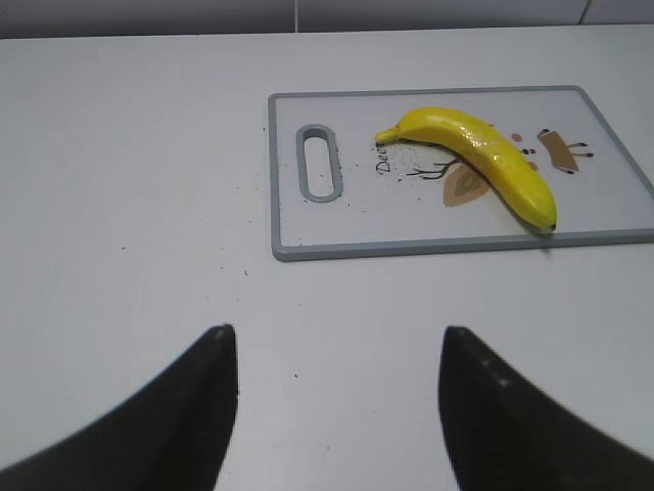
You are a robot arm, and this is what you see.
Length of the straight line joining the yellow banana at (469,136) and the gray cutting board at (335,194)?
137 mm.
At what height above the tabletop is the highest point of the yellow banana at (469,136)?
40 mm.
